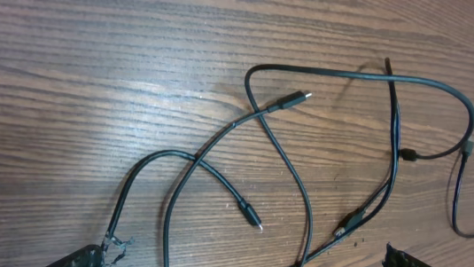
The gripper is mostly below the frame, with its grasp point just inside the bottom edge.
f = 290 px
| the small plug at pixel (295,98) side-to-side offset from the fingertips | right 4cm |
